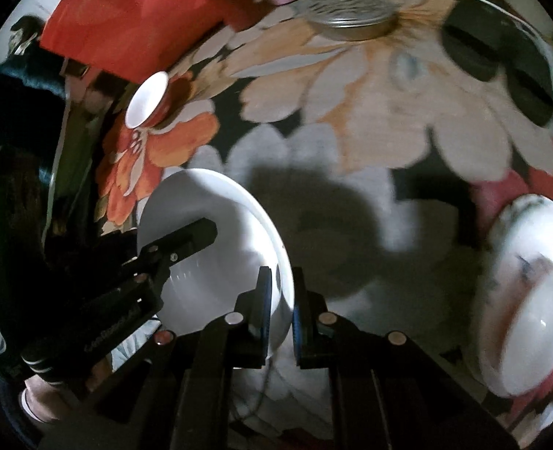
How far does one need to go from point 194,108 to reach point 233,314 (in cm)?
32.8

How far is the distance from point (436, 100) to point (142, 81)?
0.513 meters

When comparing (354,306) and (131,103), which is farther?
(131,103)

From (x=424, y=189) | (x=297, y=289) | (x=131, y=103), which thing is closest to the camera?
(x=297, y=289)

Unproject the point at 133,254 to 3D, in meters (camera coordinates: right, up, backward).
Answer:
(-0.104, -0.022, -0.139)

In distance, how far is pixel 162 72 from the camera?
27.9cm

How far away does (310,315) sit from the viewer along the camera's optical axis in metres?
0.082

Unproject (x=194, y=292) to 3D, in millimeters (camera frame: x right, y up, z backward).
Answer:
(-62, -51, -157)

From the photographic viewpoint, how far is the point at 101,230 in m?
0.387

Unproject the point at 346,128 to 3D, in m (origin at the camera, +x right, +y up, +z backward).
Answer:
(0.073, 0.100, -0.212)

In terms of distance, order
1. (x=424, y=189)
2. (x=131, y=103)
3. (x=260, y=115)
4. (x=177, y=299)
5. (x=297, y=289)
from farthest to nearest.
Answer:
(x=131, y=103)
(x=260, y=115)
(x=424, y=189)
(x=177, y=299)
(x=297, y=289)

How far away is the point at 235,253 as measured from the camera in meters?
0.154

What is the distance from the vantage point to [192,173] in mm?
113

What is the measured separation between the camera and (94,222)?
0.404 meters

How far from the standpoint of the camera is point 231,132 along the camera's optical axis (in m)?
0.267

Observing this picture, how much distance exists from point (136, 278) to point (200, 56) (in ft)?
1.372

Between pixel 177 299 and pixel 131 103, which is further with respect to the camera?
pixel 131 103

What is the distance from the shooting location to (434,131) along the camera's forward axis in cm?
17.6

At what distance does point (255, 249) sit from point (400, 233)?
0.135m

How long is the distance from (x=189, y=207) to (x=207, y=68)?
0.310 m

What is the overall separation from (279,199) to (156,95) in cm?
31.1

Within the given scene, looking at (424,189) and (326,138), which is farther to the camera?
(326,138)

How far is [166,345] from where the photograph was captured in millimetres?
63
